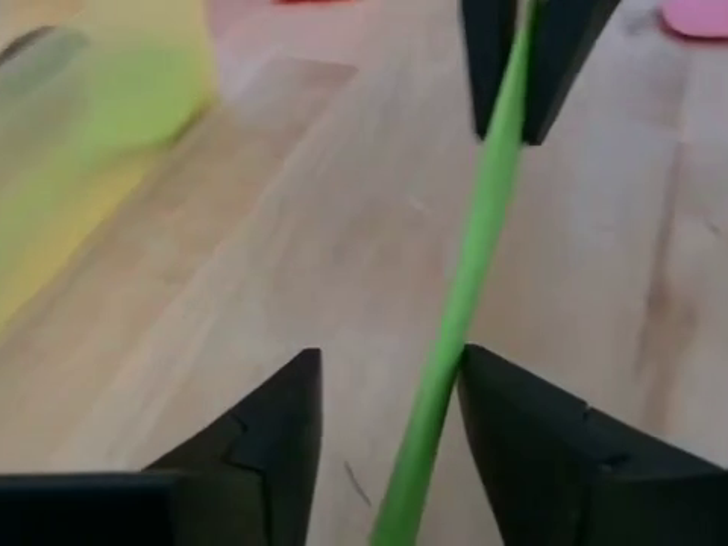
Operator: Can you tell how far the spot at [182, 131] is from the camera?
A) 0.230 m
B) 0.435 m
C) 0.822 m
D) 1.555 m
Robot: A
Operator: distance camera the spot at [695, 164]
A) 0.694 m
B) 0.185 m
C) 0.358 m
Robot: B
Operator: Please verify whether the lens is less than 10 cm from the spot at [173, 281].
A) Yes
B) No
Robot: B
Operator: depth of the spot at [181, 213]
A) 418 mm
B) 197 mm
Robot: B
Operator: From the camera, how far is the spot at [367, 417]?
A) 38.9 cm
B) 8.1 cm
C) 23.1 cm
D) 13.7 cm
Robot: D
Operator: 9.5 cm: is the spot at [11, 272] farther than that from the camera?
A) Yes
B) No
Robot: A
